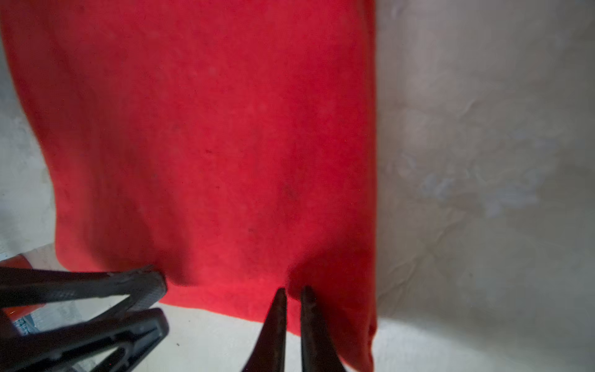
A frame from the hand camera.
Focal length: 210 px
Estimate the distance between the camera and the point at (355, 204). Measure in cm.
8.1

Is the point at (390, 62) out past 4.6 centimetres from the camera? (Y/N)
Y.

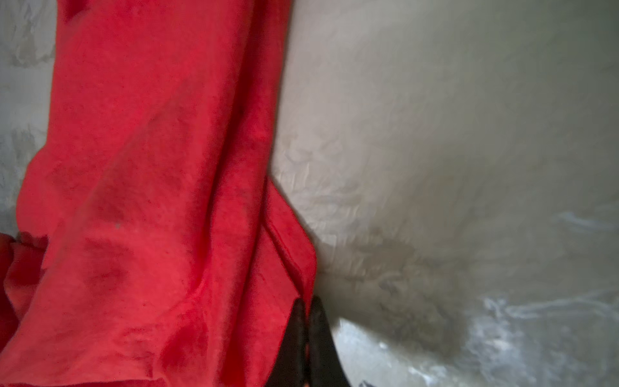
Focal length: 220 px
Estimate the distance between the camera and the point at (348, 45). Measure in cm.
8.4

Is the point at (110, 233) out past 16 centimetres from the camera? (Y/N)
N.

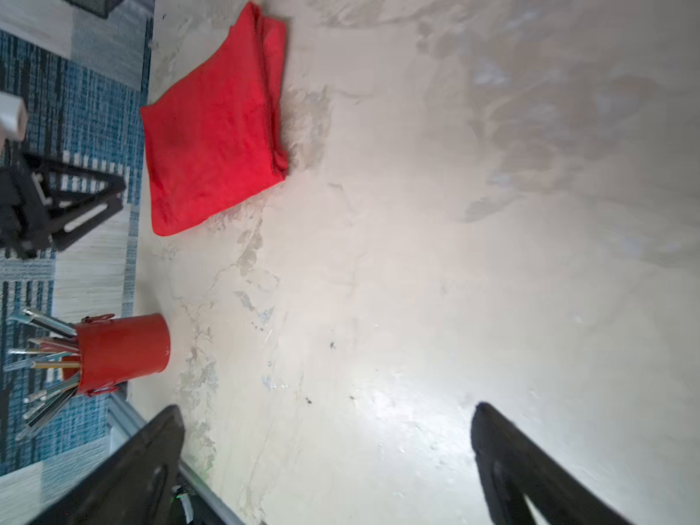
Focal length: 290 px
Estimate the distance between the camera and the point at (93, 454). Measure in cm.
57.8

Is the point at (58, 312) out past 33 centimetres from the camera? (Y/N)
Y.

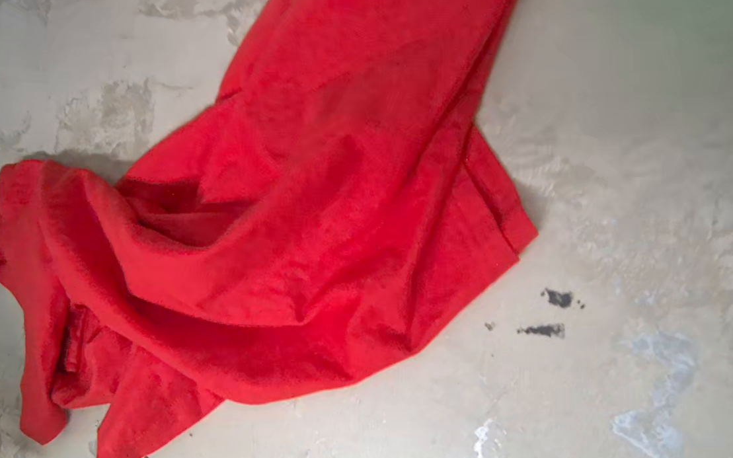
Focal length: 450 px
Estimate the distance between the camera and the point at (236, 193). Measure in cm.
31.3

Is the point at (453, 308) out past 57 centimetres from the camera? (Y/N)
N.

